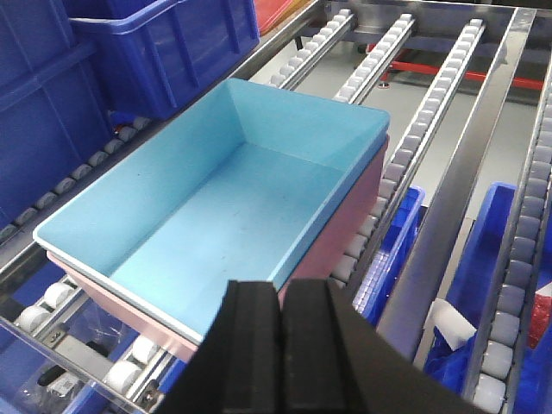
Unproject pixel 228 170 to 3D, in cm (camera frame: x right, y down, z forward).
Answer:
(-6.5, -3.1, 58.7)

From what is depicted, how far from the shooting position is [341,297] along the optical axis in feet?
0.351

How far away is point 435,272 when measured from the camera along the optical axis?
1.471 ft

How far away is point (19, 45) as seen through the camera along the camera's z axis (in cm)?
52.5

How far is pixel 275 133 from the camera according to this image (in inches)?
22.92

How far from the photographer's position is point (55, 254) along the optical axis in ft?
1.277

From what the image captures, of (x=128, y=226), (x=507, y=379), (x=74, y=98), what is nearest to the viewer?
(x=507, y=379)

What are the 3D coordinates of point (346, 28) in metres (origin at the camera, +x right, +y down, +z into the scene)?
(0.154, -0.364, 0.944)

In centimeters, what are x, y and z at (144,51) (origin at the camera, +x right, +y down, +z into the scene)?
(-19.5, -21.0, 63.4)

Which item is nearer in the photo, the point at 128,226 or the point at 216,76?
the point at 128,226

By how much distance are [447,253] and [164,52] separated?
0.495m

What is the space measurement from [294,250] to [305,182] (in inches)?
8.18

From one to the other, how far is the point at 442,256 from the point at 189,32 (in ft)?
1.671

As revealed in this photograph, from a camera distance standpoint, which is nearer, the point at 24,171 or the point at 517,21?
the point at 24,171

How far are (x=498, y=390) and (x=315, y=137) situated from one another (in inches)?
13.13

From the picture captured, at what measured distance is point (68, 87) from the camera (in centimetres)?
60.4

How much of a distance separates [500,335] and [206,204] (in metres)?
0.356

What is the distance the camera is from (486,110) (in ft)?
2.074

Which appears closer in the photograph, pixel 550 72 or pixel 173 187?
pixel 173 187

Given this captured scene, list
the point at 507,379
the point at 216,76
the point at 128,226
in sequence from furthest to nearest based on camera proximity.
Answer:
the point at 216,76
the point at 128,226
the point at 507,379

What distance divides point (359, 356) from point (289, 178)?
0.484m

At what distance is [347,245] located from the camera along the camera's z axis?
1.651ft

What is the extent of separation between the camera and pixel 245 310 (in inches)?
3.96
